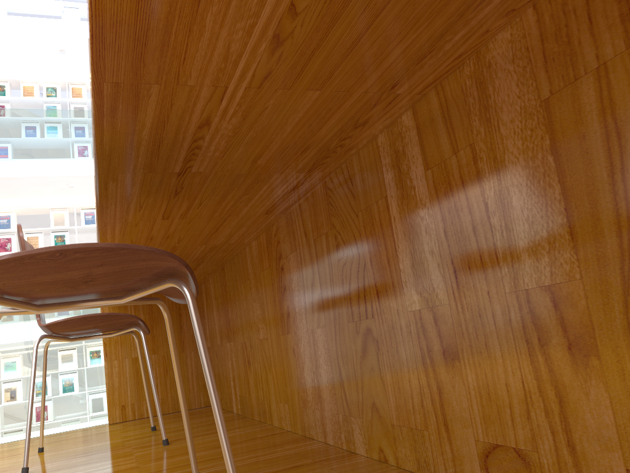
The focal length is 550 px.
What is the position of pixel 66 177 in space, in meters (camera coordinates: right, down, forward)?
(-3.26, -0.78, 7.15)

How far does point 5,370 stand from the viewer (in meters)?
2.27

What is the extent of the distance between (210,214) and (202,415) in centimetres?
120

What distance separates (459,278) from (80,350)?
2.12 meters

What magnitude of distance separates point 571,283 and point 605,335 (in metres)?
0.06

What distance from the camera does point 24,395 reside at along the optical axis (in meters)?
2.28

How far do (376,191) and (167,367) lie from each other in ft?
6.03

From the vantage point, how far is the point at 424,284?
83 cm

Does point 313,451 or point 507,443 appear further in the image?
point 313,451

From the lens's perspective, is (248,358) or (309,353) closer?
(309,353)

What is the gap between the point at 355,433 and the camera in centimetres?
109

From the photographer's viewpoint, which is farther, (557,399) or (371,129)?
(371,129)

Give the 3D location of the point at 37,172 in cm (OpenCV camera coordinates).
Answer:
(-356, -82, 700)

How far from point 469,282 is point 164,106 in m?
0.46

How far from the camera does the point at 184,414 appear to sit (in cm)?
104

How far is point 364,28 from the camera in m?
0.59

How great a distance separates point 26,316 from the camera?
2351 millimetres

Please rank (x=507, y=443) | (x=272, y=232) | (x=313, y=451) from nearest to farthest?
(x=507, y=443) < (x=313, y=451) < (x=272, y=232)

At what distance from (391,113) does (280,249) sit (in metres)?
0.68

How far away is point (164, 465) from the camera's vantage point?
1258 mm

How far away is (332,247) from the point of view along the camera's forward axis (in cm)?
114

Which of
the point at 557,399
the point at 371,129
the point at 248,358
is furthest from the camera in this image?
the point at 248,358

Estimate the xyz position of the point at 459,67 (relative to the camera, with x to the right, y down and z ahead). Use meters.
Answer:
(0.19, -0.22, 0.72)
